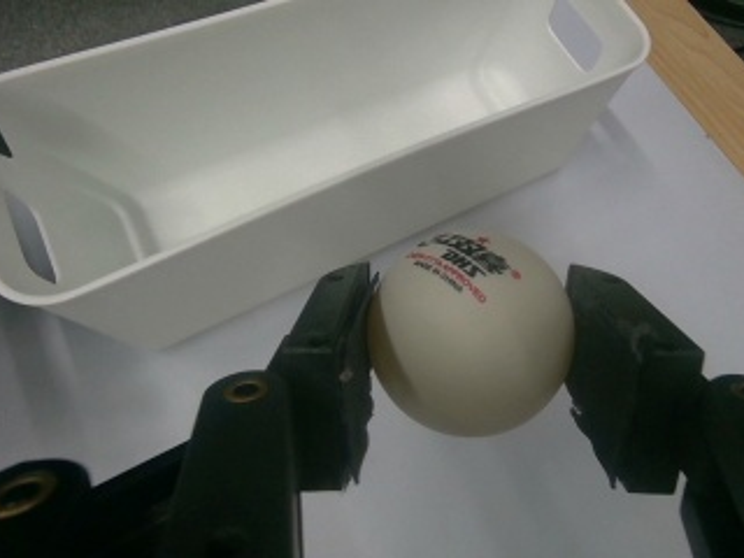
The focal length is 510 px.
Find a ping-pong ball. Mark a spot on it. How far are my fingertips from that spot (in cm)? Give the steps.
Where the fingertips would meet: at (457, 308), depth: about 11.2 cm
Ping-pong ball: at (473, 338), depth: about 8.3 cm
Forward = object depth - fingertip depth = 8.3 - 11.2 = -2.9 cm
Right of the fingertips: about 0.0 cm
Down from the fingertips: about 0.3 cm
Straight-line distance = sqrt(forward^2 + right^2 + down^2) = sqrt((-2.9)^2 + 0.0^2 + 0.3^2) = 2.9 cm
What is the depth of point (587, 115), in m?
0.246
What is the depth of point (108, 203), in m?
0.261
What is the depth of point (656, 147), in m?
0.324
